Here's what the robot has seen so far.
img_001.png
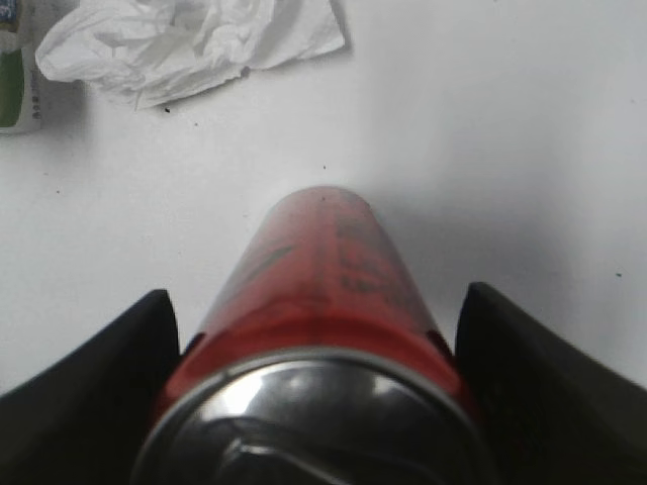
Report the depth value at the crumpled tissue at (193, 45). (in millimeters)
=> Looks like 176 mm.
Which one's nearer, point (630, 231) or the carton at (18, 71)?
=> Closer: the carton at (18, 71)
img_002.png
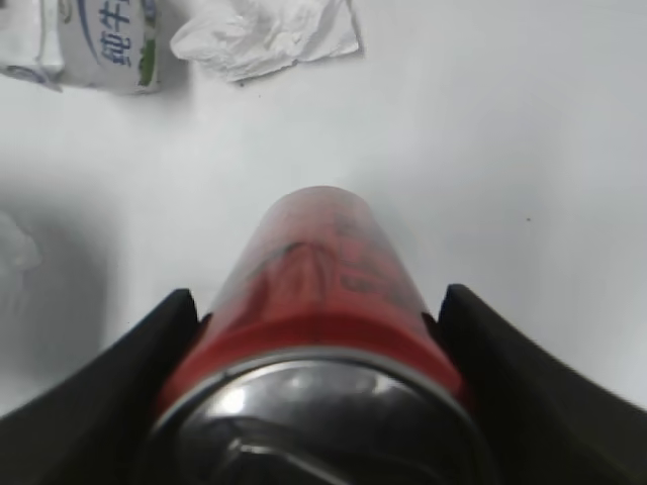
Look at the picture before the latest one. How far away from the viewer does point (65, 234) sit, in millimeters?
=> 214 mm or so.
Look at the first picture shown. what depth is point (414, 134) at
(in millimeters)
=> Around 204 mm.
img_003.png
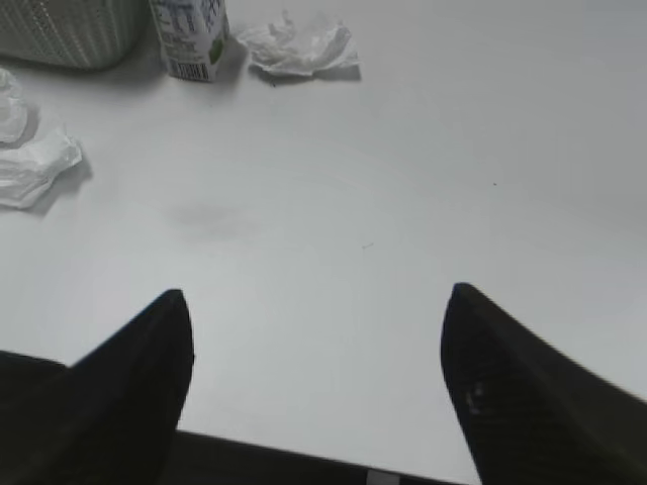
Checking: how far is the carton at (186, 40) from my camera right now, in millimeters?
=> Roughly 392 mm.
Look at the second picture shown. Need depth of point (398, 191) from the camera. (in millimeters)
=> Close to 322 mm.
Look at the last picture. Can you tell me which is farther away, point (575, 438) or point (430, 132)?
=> Point (430, 132) sits farther back.
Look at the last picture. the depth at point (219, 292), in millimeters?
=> 336 mm from the camera.
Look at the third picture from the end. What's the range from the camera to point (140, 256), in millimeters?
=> I'd say 216 mm.
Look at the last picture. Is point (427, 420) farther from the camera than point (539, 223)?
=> no
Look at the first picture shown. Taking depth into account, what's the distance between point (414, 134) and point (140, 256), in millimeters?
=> They're about 128 mm apart.
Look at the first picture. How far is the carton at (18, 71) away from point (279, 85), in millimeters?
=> Close to 96 mm.
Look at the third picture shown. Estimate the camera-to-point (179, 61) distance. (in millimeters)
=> Point (179, 61) sits about 413 mm away.
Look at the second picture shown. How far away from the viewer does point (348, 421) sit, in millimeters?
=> Maybe 70 mm.
